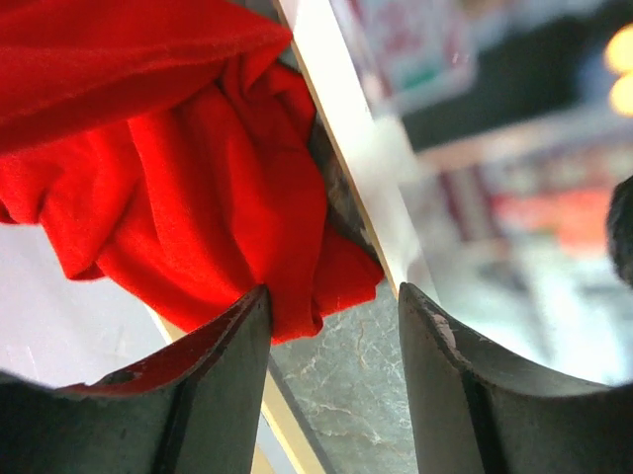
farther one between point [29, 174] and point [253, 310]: Point [29, 174].
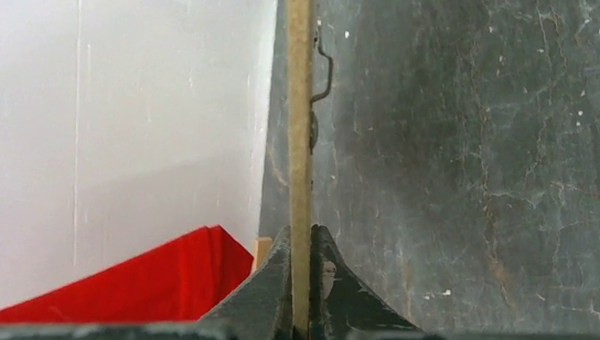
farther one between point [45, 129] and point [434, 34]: Point [45, 129].
